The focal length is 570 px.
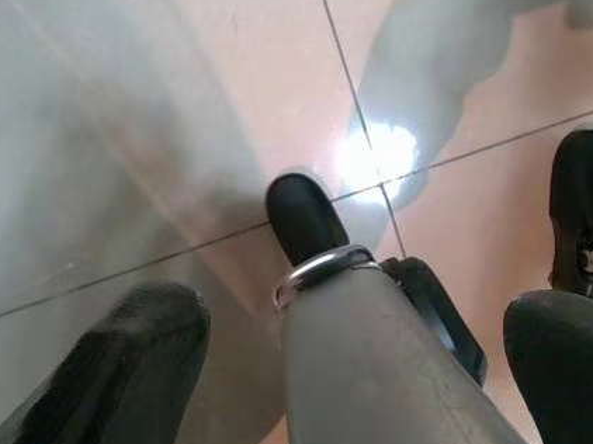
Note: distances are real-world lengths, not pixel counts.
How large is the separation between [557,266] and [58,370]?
25.01 inches

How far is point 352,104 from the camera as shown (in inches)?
23.77

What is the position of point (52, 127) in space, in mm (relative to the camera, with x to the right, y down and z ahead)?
(-250, -97, 588)

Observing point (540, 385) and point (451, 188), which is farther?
point (451, 188)

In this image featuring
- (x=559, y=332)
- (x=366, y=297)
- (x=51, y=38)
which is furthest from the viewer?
(x=51, y=38)

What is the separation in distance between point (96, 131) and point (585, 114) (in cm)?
52.1

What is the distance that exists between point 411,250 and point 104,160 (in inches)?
13.60

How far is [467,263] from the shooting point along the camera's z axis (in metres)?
0.639

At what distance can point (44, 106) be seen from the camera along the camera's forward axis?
0.585m

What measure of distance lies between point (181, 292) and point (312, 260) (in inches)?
6.61

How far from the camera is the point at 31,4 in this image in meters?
0.571

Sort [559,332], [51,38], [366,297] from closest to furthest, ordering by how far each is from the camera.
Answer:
[559,332], [366,297], [51,38]

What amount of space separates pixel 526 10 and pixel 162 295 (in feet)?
1.985

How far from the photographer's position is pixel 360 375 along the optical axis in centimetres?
16.4

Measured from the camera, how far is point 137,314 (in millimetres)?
84

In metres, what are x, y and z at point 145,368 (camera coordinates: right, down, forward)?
(-0.020, 0.019, 0.073)

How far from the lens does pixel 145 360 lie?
73mm

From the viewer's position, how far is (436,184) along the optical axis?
624mm

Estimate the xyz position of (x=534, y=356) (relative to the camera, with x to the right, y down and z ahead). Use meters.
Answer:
(0.040, 0.023, 0.094)

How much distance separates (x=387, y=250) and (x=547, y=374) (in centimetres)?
55.2

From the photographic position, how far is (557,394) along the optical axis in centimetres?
8.6

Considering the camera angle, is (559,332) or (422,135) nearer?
(559,332)

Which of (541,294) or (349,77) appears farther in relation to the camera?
(349,77)
